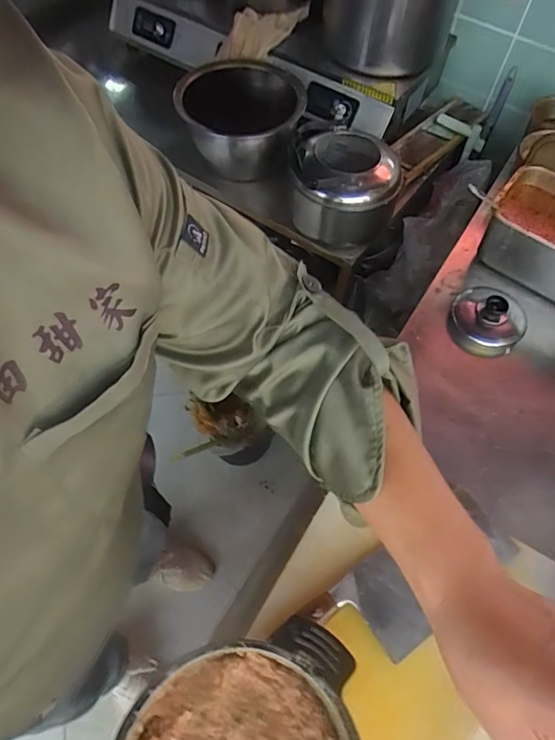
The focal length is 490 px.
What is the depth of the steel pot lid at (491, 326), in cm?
84.2
